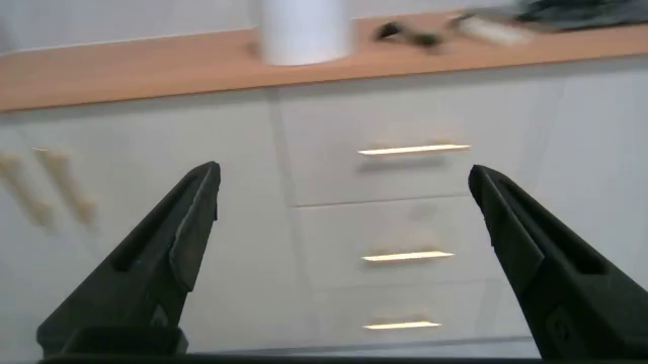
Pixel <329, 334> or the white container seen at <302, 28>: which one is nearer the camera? Comparing how far pixel <329, 334> and the white container seen at <302, 28> are from the camera, the nearer is the white container seen at <302, 28>.
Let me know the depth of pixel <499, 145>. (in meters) Pixel <499, 145> has a depth from the camera of 0.524 meters.
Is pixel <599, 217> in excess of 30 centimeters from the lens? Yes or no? yes
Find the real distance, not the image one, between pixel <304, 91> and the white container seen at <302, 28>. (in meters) The straight-line distance between pixel <304, 91> and the white container seen at <302, 28> is 0.080 meters.
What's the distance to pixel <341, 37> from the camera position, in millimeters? The camera sees pixel <341, 37> at a depth of 457 millimeters.
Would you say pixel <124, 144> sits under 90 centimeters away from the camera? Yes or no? yes
